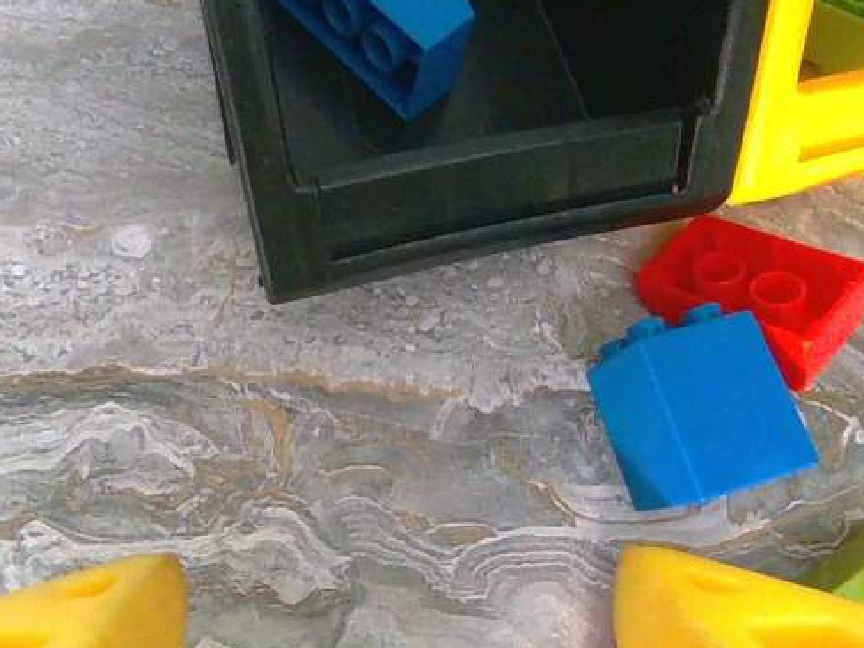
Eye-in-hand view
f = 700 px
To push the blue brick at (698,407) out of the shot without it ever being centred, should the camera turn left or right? left
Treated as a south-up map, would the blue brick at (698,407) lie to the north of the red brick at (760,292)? yes
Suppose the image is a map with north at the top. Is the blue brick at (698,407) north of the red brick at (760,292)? no
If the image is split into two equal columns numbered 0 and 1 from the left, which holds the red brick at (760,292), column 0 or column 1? column 1
